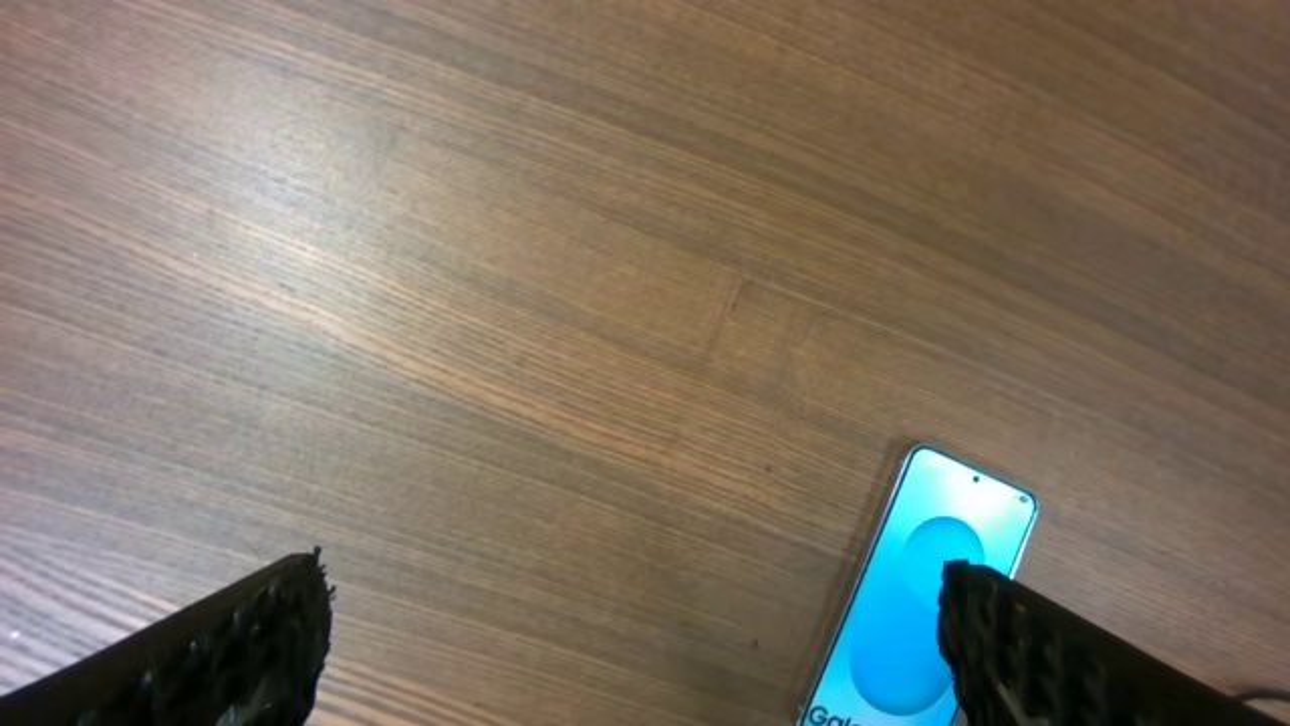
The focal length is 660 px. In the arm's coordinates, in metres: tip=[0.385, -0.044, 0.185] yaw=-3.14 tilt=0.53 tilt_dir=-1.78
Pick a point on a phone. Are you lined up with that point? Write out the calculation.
Phone: at (960, 515)
Where the gripper would land: (588, 464)
Gap right in the picture ≈ 0.175 m
Gap up in the picture ≈ -0.022 m
Picture right, in the arm's axes = (cos(yaw), sin(yaw)) = (cos(-3.14), sin(-3.14)) = (-1.000, -0.002)
Picture up, in the arm's axes = (-sin(yaw), cos(yaw)) = (0.002, -1.000)
Move = gap right × picture right + gap up × picture up = 0.175 × (-1.000, -0.002) + (-0.022) × (0.002, -1.000) = (-0.175, 0.022) m
New position = tip + move = (0.385, -0.044) + (-0.175, 0.022) = (0.210, -0.022) m
Length of the move = √((-0.175)² + 0.022²) = 0.176 m
Lined up (within 0.02 m)? 0.176 ≥ 0.02, so no
